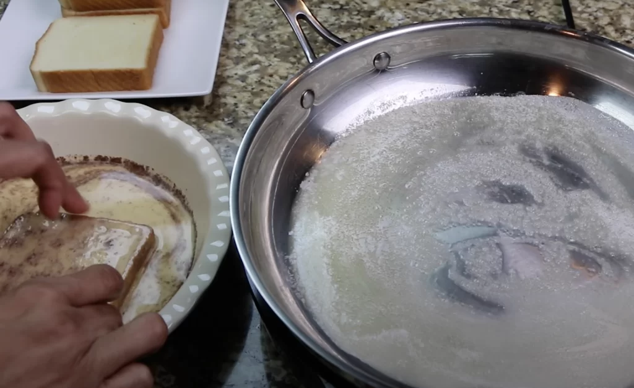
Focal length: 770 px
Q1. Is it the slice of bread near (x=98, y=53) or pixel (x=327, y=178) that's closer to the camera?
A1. pixel (x=327, y=178)

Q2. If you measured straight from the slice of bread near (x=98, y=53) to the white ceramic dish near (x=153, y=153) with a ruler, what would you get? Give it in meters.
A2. approx. 0.153 m

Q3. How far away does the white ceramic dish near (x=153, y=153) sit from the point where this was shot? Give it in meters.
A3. approx. 0.667 m

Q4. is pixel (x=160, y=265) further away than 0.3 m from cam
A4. yes

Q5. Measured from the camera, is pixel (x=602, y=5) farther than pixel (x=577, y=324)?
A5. yes

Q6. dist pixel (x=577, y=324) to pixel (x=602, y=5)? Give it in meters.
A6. approx. 0.423 m

